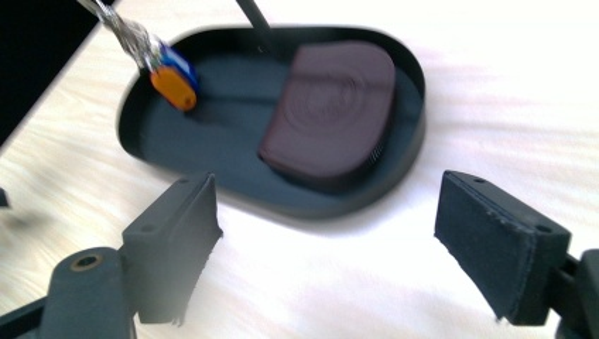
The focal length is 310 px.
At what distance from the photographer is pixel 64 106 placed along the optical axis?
426 mm

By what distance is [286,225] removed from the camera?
0.723ft

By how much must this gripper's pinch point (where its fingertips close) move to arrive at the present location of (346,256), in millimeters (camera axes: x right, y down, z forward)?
(22, 49, 83)

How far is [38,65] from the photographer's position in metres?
0.535

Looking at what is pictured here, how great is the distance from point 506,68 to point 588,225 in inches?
4.38

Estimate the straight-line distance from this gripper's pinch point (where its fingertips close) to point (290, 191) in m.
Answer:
0.118

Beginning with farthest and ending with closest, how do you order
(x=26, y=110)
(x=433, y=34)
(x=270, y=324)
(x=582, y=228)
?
(x=26, y=110)
(x=433, y=34)
(x=270, y=324)
(x=582, y=228)

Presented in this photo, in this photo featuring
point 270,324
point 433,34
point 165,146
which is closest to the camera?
point 270,324

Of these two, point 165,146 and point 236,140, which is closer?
point 236,140

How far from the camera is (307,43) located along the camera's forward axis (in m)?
0.269

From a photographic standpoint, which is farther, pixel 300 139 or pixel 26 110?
pixel 26 110

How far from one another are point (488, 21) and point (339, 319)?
0.238 m

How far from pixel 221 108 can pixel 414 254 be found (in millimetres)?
215

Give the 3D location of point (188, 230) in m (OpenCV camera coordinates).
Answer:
(-0.028, 0.016, 0.078)

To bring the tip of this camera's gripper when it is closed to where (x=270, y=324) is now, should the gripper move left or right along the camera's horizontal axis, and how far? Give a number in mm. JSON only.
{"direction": "left", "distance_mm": 27}

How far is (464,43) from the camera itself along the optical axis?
0.230 metres

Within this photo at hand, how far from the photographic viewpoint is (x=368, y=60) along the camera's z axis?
0.215 metres

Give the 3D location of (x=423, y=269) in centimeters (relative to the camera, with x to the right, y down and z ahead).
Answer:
(7.2, 5.8, 17.7)

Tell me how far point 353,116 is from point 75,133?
365 mm

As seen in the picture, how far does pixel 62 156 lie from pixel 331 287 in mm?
369

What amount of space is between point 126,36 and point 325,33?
163 millimetres

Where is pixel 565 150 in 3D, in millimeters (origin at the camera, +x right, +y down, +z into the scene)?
(154, -11, 175)

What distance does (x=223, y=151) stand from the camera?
10.71 inches

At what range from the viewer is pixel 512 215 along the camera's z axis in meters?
0.071

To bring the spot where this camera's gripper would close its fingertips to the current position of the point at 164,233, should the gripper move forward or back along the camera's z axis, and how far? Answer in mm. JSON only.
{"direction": "back", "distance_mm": 46}

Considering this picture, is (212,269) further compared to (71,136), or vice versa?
(71,136)

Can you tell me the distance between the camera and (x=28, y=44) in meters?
0.524
